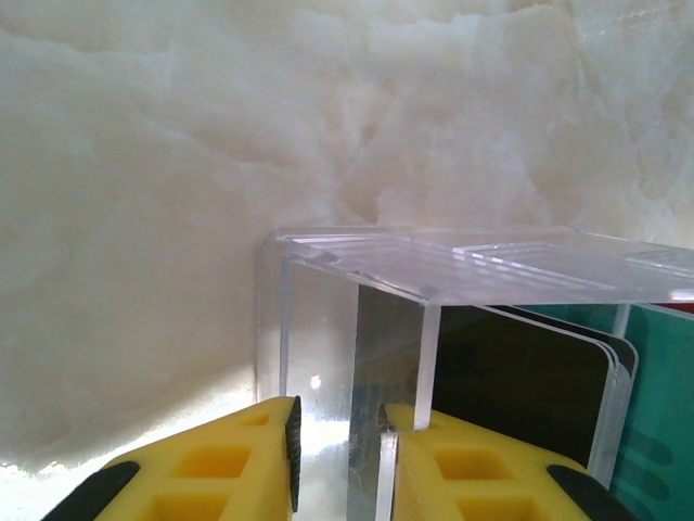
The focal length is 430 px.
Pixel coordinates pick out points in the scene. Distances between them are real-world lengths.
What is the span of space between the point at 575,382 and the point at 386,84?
3.15 inches

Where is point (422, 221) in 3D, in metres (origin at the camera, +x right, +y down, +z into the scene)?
(0.024, -0.012, 0.123)

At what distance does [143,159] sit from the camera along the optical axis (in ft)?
0.269

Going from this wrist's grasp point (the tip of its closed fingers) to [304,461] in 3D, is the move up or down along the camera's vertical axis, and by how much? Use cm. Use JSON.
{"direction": "down", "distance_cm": 2.1}

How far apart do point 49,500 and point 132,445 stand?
0.018 metres

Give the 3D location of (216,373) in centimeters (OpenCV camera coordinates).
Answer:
(-2.9, 2.6, 10.0)

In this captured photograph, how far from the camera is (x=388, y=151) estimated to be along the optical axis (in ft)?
0.365

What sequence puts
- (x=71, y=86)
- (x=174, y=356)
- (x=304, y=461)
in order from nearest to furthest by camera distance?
(x=71, y=86) → (x=174, y=356) → (x=304, y=461)

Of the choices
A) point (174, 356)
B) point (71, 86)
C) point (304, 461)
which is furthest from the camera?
point (304, 461)

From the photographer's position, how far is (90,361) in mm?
85

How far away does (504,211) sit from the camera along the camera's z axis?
0.141 m

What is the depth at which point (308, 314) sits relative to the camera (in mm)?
107

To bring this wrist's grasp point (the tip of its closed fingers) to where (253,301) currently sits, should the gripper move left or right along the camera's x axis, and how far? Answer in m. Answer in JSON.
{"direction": "left", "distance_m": 0.021}

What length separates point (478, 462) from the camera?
0.230 ft

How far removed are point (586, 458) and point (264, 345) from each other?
73 mm

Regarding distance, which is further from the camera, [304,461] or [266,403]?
[304,461]

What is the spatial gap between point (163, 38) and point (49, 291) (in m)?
0.052

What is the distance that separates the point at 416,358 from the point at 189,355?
0.052m

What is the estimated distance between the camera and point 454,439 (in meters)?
0.071

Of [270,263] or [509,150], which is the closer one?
[270,263]

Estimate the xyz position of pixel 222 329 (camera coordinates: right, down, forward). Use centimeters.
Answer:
(-2.7, 1.5, 9.8)

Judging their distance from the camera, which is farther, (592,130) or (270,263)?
(592,130)

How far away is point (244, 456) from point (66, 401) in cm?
4.2

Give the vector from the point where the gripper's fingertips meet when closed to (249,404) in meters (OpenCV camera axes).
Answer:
(-0.023, 0.001, 0.013)

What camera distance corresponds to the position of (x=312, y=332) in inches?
4.29

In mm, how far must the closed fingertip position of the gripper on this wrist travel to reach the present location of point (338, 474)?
42

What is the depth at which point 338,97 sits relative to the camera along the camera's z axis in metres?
0.101
